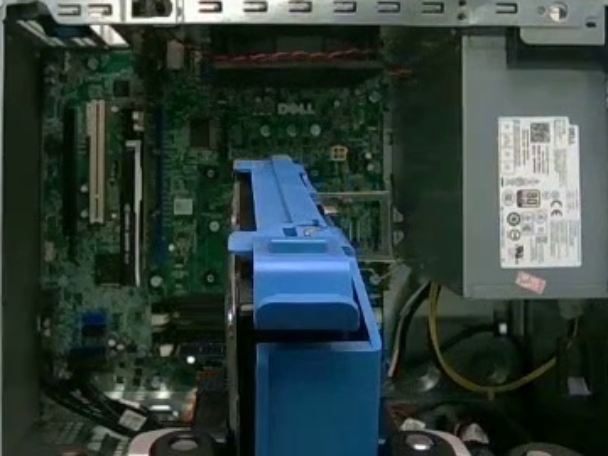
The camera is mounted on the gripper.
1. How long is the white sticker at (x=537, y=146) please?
3.1 inches.
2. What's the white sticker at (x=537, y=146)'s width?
1.7 inches.
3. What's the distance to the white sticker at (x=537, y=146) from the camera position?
13.6 inches.
